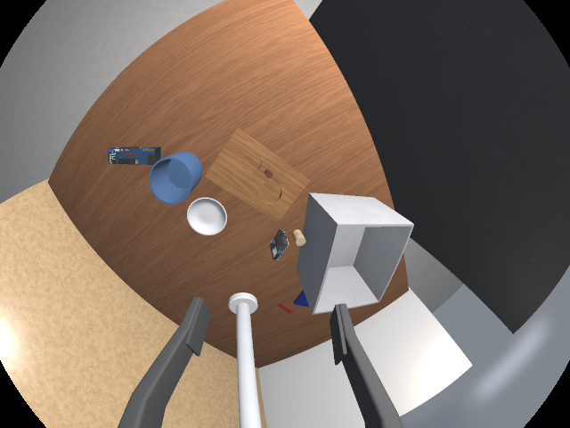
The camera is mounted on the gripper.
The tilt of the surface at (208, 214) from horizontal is 0 degrees.
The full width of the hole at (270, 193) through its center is 5 cm.
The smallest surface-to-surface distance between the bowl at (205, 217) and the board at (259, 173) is 3 cm.
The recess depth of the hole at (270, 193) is 1 cm.
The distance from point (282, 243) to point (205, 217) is 19 cm.
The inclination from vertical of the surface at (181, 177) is 90 degrees.
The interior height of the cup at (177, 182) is 9 cm.
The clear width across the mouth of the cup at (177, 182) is 8 cm.
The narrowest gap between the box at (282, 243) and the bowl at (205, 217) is 12 cm.
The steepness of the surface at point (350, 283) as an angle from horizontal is 90 degrees.
